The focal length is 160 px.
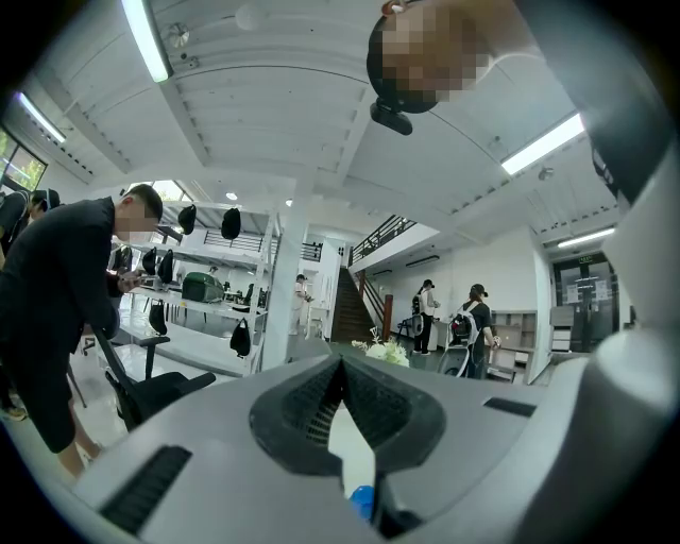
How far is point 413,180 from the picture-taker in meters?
1.82

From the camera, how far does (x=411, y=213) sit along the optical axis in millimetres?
2185

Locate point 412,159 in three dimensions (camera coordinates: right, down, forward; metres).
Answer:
(0.861, -1.334, 1.520)

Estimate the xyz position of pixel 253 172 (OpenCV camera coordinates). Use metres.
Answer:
(-1.080, -1.315, 1.709)

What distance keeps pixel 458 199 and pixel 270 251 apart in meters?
2.62

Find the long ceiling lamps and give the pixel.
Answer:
(146, 41)

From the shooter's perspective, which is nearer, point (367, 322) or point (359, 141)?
point (359, 141)

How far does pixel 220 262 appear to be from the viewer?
155.1cm

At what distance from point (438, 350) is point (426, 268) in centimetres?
212.5

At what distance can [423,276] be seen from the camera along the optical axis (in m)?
4.11

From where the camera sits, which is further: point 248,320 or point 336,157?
point 336,157

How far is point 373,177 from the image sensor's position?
193.4cm

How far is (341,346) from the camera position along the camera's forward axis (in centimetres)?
322.4

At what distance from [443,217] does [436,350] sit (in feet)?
9.42

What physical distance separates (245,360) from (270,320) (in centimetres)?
54.2

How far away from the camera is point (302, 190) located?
1.80 metres

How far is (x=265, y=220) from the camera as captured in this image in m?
1.35

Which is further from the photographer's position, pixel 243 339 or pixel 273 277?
pixel 273 277
